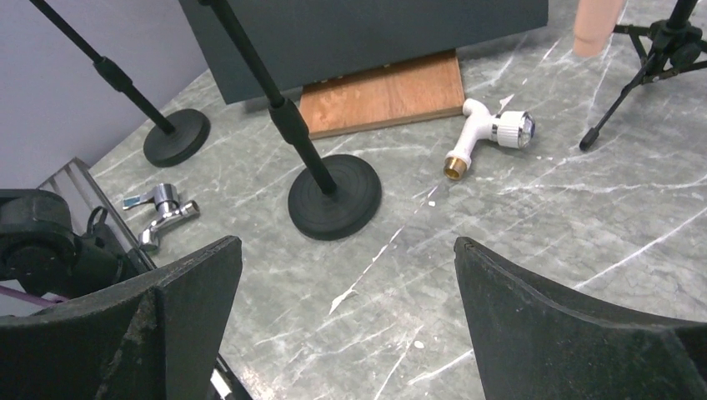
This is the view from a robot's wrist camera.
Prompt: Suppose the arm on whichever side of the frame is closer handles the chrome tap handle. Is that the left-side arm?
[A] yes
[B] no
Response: A

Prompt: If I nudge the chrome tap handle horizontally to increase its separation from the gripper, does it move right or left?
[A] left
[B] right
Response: A

